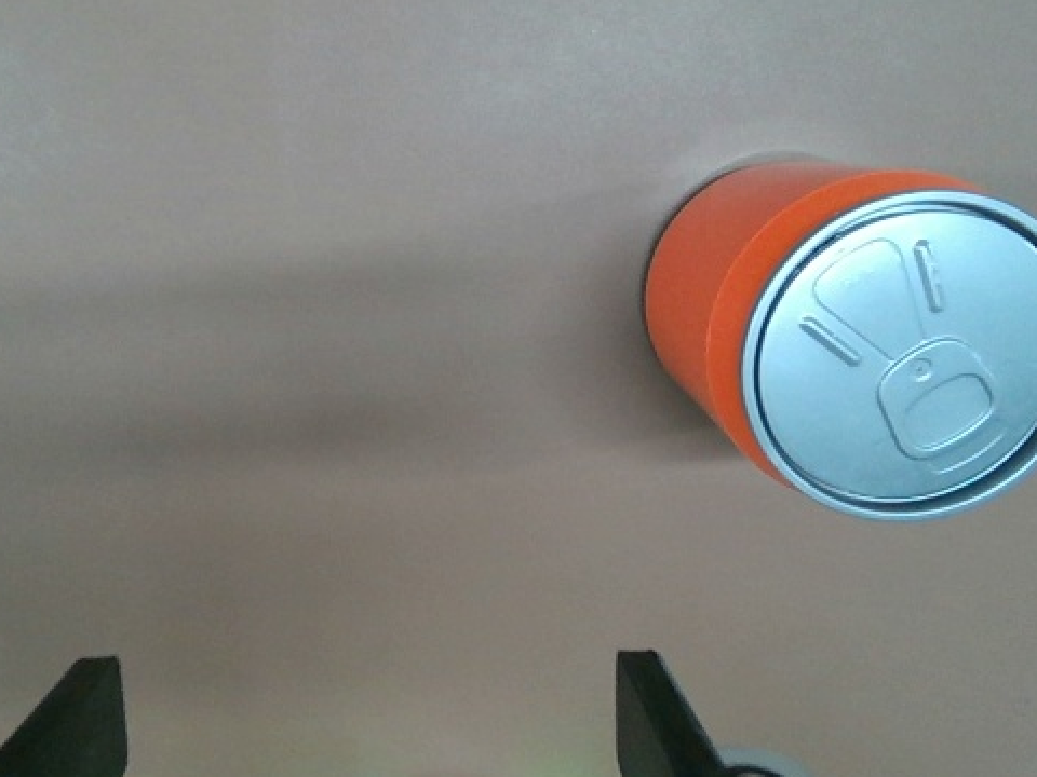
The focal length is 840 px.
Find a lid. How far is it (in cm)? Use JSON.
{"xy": [919, 367], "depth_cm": 40.3}
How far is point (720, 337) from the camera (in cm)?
43.3
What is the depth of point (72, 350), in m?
0.646
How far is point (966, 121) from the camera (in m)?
0.561
